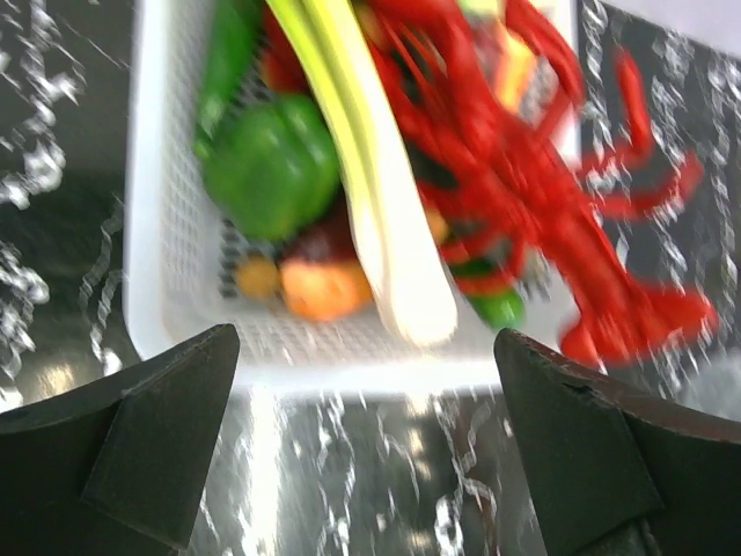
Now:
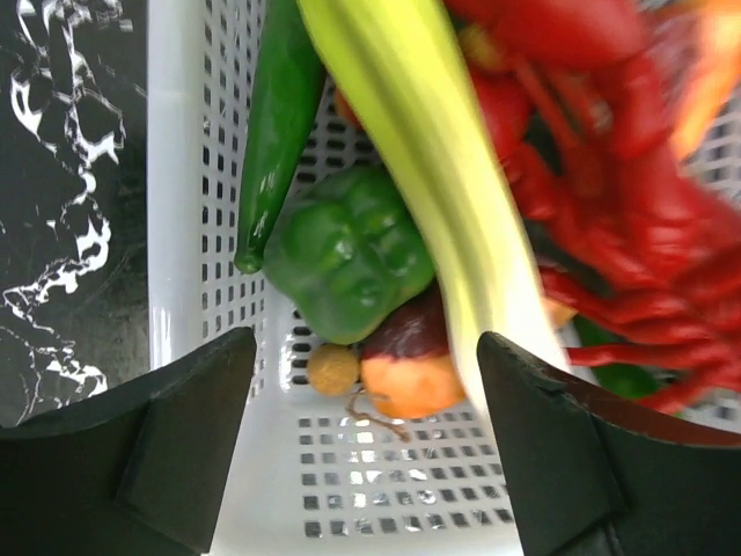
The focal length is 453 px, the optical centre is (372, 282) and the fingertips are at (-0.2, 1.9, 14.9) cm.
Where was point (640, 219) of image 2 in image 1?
[468, 117]
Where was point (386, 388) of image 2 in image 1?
[302, 292]
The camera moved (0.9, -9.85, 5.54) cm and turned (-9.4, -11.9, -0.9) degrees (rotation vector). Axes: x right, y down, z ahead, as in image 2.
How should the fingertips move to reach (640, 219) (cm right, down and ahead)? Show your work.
In image 1: (468, 117)
Lens distortion: small
Without the rotation = (468, 117) rotated by (9.4, 11.9, 0.9) degrees = (589, 13)
Shift in y = 13 - 219 = -206 px
Pixels from centre = 13 - 282 = -269 px
Depth = (focal length * move down - pixels from centre * move ahead) / shift = (453 * (-9.85) - (-269) * 5.54) / (-206) = (-4462.05 - (-1490.26)) / (-206) = -2971.79 / (-206) = 14.4 cm
Right of the camera = (x - centre x) * depth / focal length = (640 - 372) * 14.4 / 453 = 8.5 cm
Down from the camera = (y - centre y) * depth / focal length = (219 - 282) * 14.4 / 453 = -2.0 cm
Offset = (right, down, depth) - fingertips = (8.5, -2.0, 14.4) - (-0.2, 1.9, 14.9) = (8.7, -3.9, -0.5) cm
Is that point where the fingertips would close? no
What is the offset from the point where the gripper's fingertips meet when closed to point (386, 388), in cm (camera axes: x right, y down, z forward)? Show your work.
In image 1: (302, 292)
Lens distortion: small
Without the rotation = (302, 292) rotated by (9.4, 11.9, 0.9) degrees = (397, 217)
Shift in y = 217 - 388 = -171 px
Pixels from centre = 217 - 282 = -65 px
Depth = (focal length * move down - pixels from centre * move ahead) / shift = (453 * (-9.85) - (-65) * 5.54) / (-171) = (-4462.05 - (-360.1)) / (-171) = -4101.95 / (-171) = 24.0 cm
Right of the camera = (x - centre x) * depth / focal length = (386 - 372) * 24.0 / 453 = 0.7 cm
Down from the camera = (y - centre y) * depth / focal length = (388 - 282) * 24.0 / 453 = 5.6 cm
Offset = (right, down, depth) - fingertips = (0.7, 5.6, 24.0) - (-0.2, 1.9, 14.9) = (0.9, 3.7, 9.1) cm
Is that point where the fingertips would close? no
